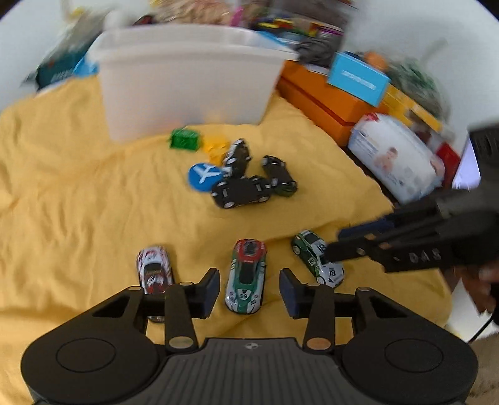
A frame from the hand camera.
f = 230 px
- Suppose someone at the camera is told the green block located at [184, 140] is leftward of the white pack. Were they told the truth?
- yes
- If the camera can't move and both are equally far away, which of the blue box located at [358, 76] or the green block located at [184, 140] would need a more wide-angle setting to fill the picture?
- the blue box
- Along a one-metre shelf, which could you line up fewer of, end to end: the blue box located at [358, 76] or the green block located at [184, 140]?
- the blue box
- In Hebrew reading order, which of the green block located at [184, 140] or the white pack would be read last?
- the green block
